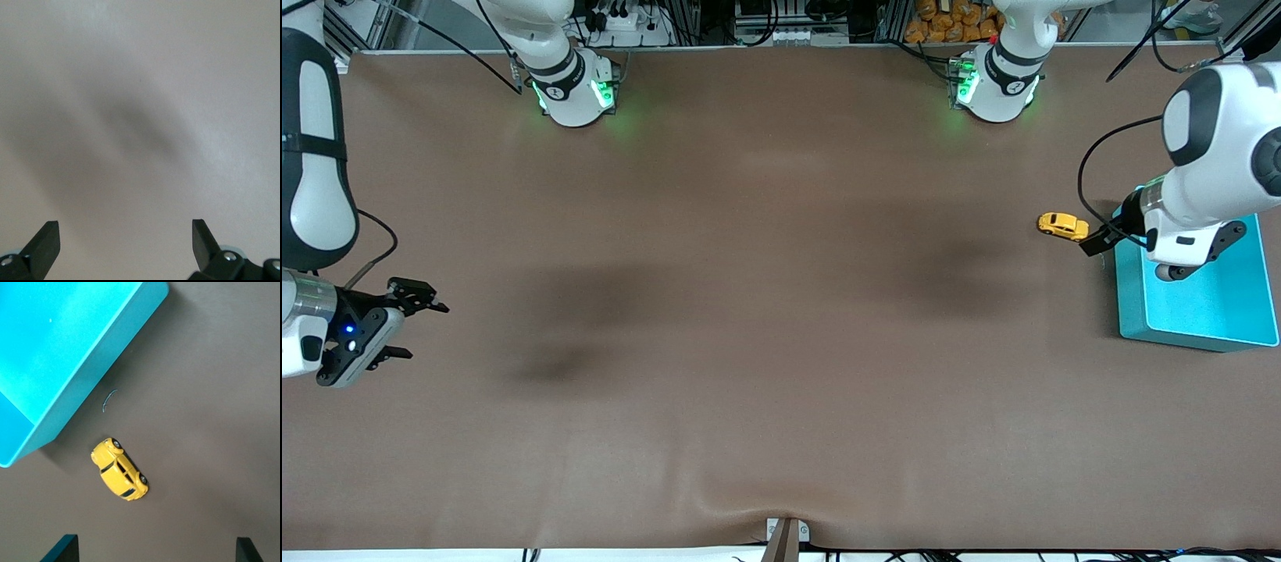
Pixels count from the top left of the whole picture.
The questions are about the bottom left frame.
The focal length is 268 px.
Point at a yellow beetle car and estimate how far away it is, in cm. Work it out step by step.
Location: (118, 470)
Edges: (98, 444), (139, 498)
Span in pixels = √((139 - 98)² + (498 - 444)²) = 68 px
True span ≈ 10.4 cm
Distance from the camera = focal length · true span / span in pixels = 268 · 10.4 / 68 = 41.0 cm
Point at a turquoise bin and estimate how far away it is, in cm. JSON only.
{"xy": [83, 385], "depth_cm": 35.6}
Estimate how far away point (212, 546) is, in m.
0.43
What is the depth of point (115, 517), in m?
0.46
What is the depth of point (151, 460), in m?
0.41
